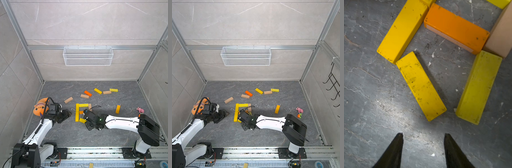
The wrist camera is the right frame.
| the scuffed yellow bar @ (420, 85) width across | 2.9 cm |
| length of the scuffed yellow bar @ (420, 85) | 9.0 cm |
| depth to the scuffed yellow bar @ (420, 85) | 13.1 cm |
